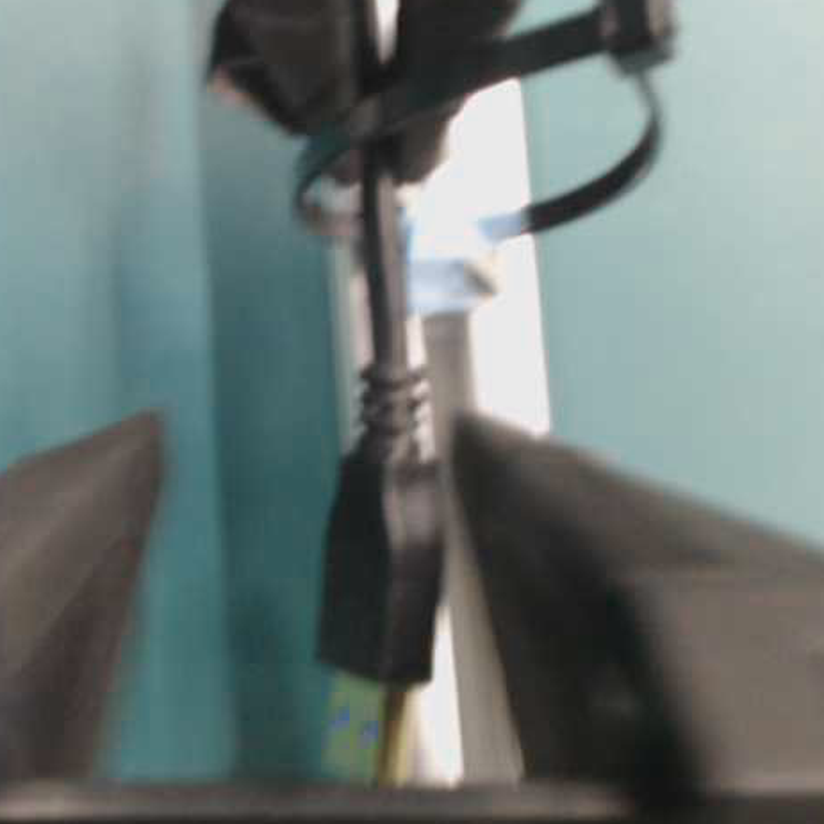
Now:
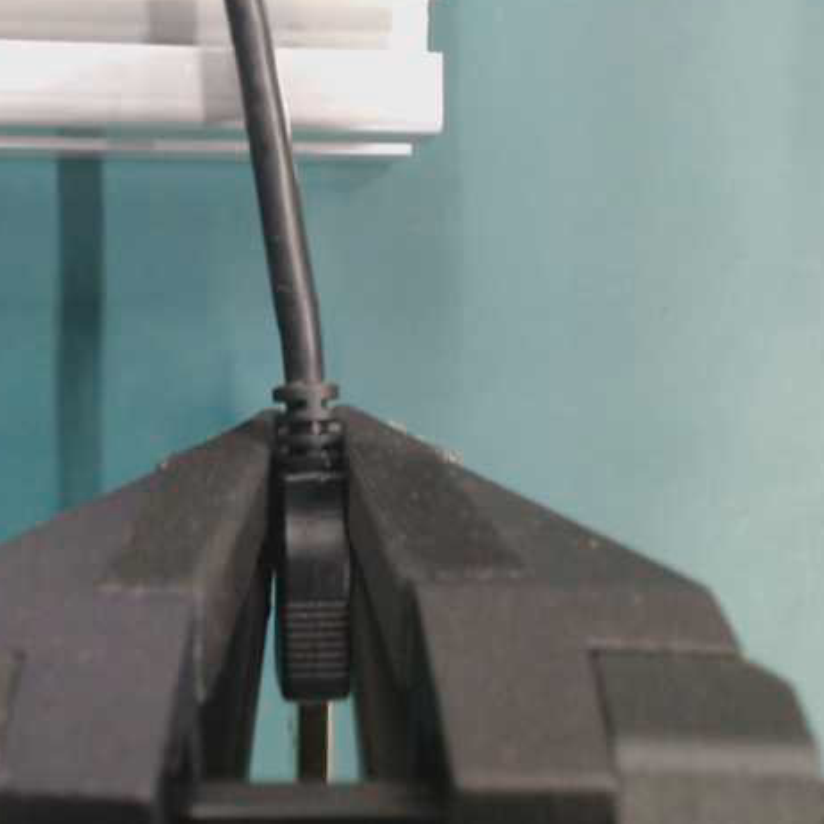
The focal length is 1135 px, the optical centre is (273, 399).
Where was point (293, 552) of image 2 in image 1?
moved
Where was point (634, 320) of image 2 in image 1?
out of view
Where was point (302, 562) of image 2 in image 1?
moved
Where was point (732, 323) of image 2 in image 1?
out of view
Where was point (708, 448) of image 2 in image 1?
out of view
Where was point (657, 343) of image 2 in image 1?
out of view
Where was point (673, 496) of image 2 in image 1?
out of view
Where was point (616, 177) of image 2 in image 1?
out of view
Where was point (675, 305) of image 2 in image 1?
out of view
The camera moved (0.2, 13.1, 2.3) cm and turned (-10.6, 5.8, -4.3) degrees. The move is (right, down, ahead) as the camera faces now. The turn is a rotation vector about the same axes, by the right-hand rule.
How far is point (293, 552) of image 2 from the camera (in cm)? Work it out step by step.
In image 1: it moved, so can't triangulate
Depth ~ 13.2 cm
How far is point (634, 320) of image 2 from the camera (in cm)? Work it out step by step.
In image 1: out of view, so can't triangulate
Depth ~ 19.0 cm
